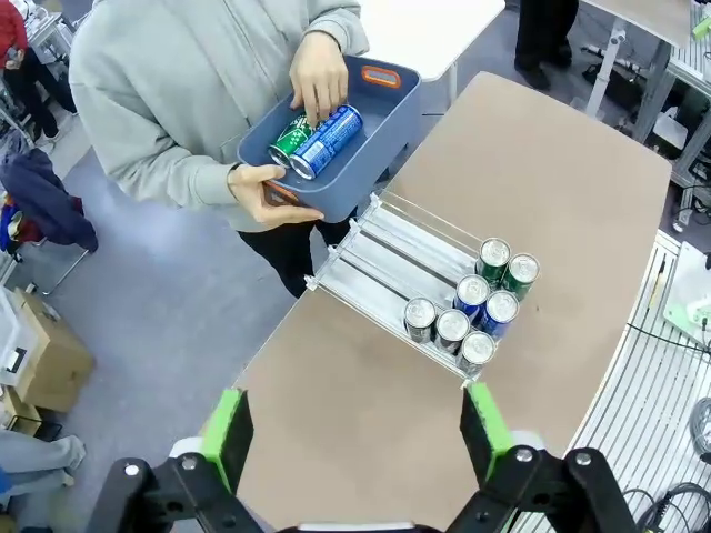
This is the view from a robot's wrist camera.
1. Determine whether the dispenser at (394, 267) is located at a distance greater than 180 centimeters from the camera.
A) Yes B) No
B
2. I'd like the distance from the camera to the point at (306, 164).
A) 157.3 centimeters B) 96.0 centimeters C) 58.6 centimeters
C
3. Who's closer to the camera, the point at (433, 210) or the blue can at (330, 140)?
A) the point at (433, 210) B) the blue can at (330, 140)
B
4. Tell me: the point at (289, 262) or the green can at (291, 136), which is nearer the camera?
A) the point at (289, 262) B) the green can at (291, 136)
B
5. What is the distance between the camera and the point at (322, 420)?
A) 196.8 centimeters B) 69.8 centimeters C) 117.2 centimeters D) 41.6 centimeters
B
6. nearer the camera? the point at (130, 83) or the point at (554, 100)
A) the point at (554, 100) B) the point at (130, 83)
B
